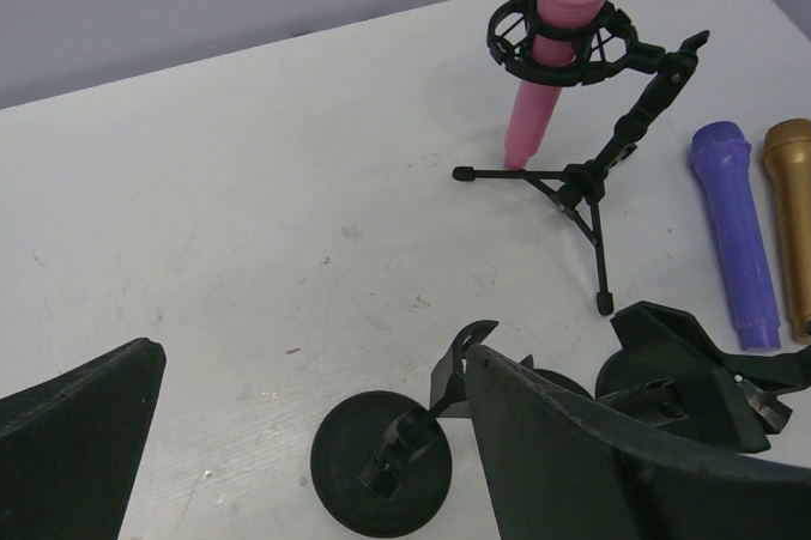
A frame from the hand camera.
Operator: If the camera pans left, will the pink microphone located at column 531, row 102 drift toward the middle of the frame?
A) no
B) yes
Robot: A
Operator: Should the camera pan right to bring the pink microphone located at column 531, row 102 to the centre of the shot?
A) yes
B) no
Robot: A
